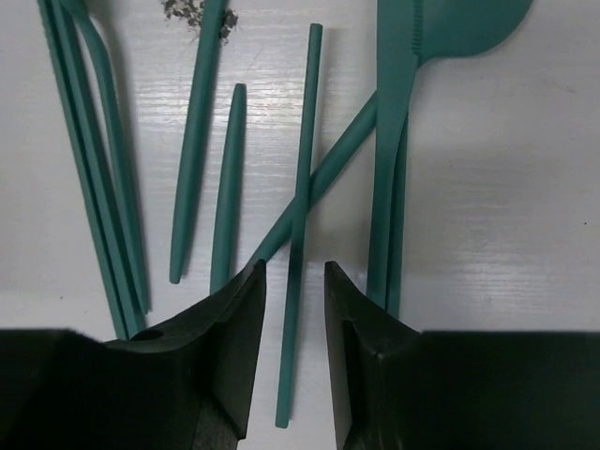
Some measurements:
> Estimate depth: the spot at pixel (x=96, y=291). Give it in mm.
That's 187 millimeters.
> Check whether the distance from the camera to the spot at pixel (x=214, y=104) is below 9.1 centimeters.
No
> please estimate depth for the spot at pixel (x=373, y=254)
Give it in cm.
Somewhere near 15.1 centimeters.
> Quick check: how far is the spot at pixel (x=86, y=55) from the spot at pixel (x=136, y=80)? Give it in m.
They're about 0.023 meters apart.
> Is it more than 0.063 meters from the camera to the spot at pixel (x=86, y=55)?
Yes
